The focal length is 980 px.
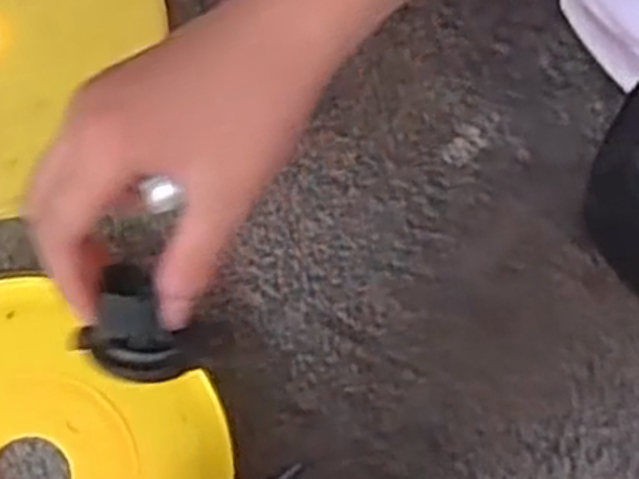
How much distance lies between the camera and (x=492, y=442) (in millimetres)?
378

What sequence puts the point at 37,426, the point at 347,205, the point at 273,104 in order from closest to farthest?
the point at 273,104 < the point at 37,426 < the point at 347,205

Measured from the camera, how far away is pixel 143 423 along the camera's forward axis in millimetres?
356

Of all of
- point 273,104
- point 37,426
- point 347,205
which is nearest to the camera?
point 273,104

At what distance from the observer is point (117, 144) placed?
0.884ft

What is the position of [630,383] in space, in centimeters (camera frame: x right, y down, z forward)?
(11.5, 5.4, 39.0)

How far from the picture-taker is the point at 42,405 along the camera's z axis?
1.166 feet

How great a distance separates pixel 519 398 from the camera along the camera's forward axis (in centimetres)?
38.4

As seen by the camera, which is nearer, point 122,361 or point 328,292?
point 122,361

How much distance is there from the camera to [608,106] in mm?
422

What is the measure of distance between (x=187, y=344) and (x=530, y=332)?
0.491 ft

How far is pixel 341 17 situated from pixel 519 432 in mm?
184

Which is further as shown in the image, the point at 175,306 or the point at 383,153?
the point at 383,153

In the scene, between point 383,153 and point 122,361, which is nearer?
point 122,361

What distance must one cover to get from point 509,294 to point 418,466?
0.250 ft

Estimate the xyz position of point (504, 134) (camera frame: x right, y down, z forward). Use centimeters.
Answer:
(7.4, -4.3, 41.6)

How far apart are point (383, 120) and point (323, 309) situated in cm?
8.3

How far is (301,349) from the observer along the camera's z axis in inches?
14.85

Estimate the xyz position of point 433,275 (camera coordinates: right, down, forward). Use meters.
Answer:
(0.044, 0.014, 0.394)

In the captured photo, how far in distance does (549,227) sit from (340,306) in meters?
0.089

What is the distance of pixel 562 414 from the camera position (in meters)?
0.384

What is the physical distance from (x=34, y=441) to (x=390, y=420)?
0.134 metres

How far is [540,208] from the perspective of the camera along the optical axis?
408 millimetres
